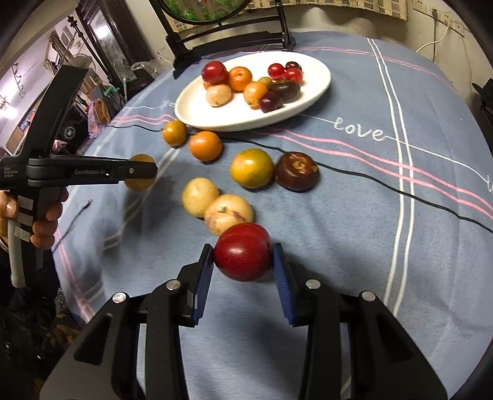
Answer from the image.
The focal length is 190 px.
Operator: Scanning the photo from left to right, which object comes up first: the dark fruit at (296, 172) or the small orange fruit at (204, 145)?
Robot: the small orange fruit
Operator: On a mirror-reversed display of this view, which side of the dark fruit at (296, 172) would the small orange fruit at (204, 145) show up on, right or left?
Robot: right
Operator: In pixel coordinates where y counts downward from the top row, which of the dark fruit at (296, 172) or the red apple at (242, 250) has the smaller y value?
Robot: the dark fruit
